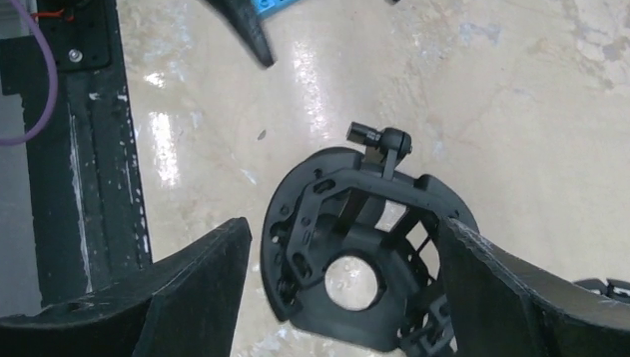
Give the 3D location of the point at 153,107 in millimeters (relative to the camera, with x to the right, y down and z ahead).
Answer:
(-185, -82, 511)

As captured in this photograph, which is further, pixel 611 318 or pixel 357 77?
pixel 357 77

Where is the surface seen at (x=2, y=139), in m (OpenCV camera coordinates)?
(-0.327, -0.041, 0.475)

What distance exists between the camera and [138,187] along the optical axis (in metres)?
0.494

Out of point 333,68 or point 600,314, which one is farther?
point 333,68

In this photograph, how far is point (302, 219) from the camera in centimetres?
19.1

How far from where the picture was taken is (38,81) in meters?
0.501

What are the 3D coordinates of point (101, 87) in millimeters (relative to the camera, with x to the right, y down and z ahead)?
(-242, -104, 508)

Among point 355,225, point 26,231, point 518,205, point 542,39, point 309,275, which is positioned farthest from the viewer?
point 542,39

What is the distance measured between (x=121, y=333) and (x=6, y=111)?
0.533 meters

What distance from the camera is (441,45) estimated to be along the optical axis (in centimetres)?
53.9

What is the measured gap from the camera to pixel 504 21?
548mm

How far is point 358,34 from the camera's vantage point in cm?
53.6

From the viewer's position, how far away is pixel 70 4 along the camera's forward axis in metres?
0.507

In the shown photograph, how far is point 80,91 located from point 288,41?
9.56 inches

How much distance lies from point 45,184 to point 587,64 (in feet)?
2.206

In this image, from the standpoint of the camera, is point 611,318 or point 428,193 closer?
point 611,318

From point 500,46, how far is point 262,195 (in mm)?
358

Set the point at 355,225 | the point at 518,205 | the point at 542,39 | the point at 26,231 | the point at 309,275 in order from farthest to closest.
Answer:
the point at 542,39
the point at 518,205
the point at 26,231
the point at 355,225
the point at 309,275

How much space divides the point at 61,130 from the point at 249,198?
8.58 inches

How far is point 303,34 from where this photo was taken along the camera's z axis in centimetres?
53.3

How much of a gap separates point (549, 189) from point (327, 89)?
301 mm

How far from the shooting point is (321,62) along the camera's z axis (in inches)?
20.80
